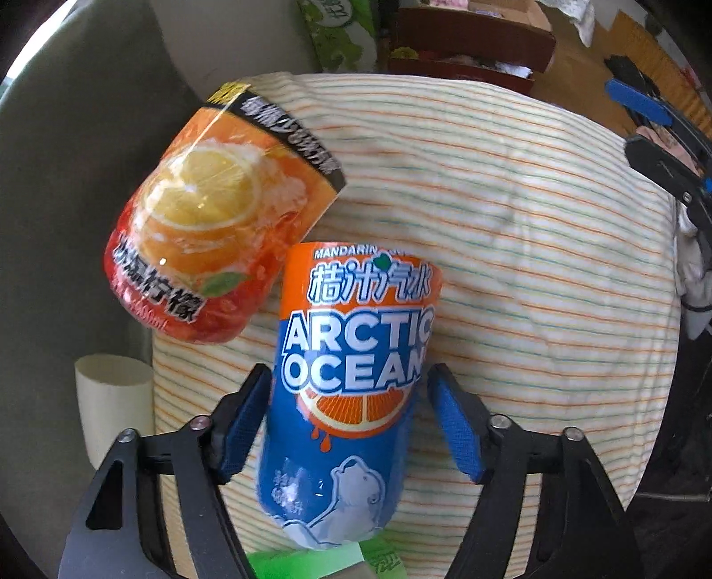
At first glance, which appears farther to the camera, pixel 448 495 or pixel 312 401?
pixel 448 495

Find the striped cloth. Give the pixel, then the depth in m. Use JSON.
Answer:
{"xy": [534, 276], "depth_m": 0.131}

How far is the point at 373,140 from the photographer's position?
152 mm

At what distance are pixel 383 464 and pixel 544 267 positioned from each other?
135 millimetres

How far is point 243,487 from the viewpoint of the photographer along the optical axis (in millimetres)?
143

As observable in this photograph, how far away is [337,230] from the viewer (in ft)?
0.496

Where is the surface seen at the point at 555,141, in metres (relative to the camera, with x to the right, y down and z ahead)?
(0.147, -0.111, 0.132)

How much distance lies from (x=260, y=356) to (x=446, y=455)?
0.393ft

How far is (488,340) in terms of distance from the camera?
0.432 feet

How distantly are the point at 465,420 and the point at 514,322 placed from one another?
0.078m

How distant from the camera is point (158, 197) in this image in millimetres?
80

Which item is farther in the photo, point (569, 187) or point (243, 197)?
point (569, 187)

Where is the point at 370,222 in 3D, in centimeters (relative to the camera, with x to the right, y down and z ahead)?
(1.1, -4.0, 14.9)

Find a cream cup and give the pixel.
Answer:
(116, 409)

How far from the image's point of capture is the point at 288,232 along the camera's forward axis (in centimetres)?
11.0

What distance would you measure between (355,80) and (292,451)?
0.764 ft

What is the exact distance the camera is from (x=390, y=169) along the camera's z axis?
149 mm

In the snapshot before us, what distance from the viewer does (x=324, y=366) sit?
0.266ft
